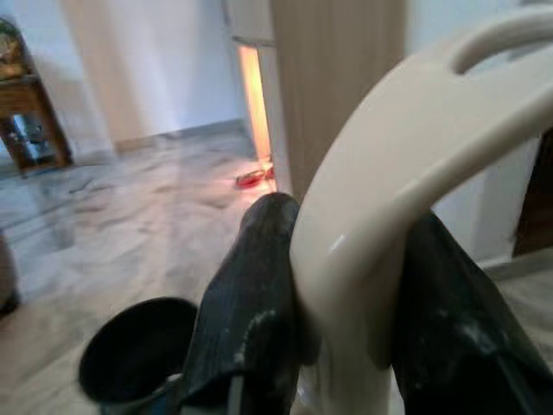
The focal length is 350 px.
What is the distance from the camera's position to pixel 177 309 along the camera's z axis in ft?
2.825

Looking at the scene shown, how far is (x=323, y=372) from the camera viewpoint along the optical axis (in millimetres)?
71

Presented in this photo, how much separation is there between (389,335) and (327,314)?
1.8cm

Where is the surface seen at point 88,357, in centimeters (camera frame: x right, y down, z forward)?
(-42.0, 34.5, 77.4)

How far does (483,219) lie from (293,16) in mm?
772

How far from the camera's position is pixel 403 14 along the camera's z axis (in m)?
1.052

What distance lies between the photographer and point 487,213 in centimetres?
94.3

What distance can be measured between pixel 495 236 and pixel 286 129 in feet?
2.282

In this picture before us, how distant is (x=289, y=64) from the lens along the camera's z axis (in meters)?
1.048

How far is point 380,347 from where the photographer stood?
70 mm

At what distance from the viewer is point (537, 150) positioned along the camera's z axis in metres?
0.886

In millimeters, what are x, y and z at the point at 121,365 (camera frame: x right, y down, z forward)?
(-377, 394, 841)

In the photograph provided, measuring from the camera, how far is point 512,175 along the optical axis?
2.956 ft

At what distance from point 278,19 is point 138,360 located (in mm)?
986

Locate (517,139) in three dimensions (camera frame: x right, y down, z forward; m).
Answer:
(0.044, -0.011, 0.063)

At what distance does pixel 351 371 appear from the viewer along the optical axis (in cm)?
7.0
